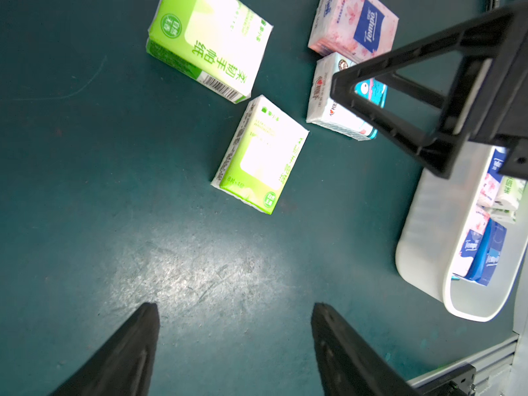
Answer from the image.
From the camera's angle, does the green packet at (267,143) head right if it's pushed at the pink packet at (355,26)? yes
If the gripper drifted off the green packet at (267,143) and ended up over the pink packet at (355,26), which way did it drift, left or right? right
